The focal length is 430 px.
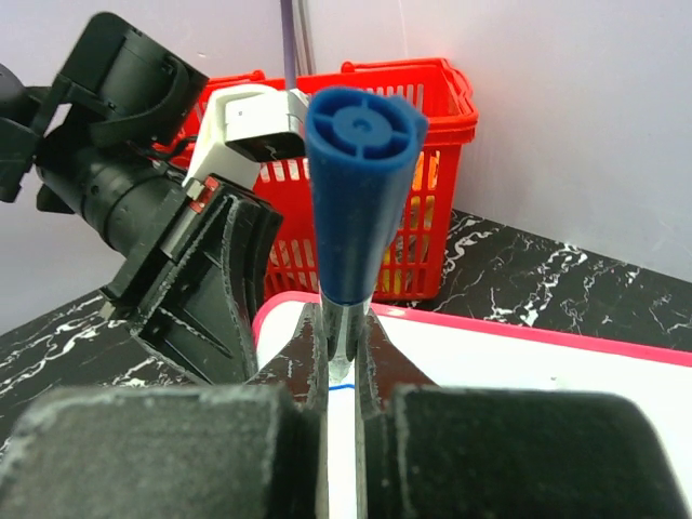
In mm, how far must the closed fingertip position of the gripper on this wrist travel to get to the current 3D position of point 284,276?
390

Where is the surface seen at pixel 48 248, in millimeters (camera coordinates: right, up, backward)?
(-441, 23, -611)

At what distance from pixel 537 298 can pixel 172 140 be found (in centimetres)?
45.3

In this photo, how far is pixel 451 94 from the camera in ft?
1.593

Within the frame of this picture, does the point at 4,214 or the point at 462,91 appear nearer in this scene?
the point at 462,91

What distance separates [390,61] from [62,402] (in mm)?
744

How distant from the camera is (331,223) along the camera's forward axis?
0.188ft

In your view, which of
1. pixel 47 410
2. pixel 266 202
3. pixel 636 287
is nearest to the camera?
pixel 47 410

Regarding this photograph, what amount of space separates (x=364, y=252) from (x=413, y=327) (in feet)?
0.521

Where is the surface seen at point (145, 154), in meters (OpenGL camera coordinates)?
(-0.130, 0.070, -0.267)

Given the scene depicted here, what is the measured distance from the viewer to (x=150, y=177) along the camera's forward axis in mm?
252

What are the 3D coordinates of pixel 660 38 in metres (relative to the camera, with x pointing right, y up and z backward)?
(0.325, 0.237, -0.440)

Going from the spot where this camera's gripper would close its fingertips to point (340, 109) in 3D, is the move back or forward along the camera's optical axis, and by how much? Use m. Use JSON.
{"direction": "back", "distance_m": 0.102}

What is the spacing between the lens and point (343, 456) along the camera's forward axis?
0.226 m

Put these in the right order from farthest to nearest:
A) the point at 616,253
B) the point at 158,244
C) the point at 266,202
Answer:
the point at 616,253 > the point at 266,202 > the point at 158,244

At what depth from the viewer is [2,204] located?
560mm

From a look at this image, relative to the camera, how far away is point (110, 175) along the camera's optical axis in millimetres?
247

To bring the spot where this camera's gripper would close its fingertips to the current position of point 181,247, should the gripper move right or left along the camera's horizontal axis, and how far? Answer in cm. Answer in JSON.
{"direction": "left", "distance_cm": 8.8}

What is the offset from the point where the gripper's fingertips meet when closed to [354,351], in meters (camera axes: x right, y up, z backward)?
(0.003, -0.007, 0.024)

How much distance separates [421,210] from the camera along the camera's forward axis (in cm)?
45.4

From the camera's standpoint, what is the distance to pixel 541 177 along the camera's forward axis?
60.4cm

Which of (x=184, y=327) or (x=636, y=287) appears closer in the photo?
(x=184, y=327)

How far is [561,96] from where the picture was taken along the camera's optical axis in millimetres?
534

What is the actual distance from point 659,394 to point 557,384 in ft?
0.133

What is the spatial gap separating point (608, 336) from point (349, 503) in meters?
0.378

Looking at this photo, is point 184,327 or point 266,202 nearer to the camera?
point 184,327

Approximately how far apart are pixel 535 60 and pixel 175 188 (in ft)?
1.650
